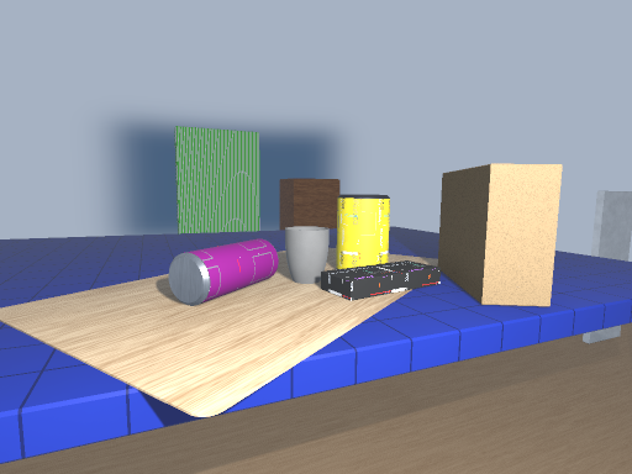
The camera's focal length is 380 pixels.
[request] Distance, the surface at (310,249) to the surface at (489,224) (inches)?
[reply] 7.8
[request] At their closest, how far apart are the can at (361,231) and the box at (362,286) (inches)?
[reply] 0.8
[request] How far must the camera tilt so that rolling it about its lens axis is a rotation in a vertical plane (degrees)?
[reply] 7
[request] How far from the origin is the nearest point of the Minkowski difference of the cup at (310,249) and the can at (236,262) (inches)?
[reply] 0.4
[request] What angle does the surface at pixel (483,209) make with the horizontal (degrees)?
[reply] 90
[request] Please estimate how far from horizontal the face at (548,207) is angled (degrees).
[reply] 90
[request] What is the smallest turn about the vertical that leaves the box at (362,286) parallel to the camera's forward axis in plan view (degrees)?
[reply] 57
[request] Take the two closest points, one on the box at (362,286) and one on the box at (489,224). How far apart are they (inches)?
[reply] 0.8
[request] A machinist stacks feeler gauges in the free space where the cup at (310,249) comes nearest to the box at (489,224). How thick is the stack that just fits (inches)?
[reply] 6.3
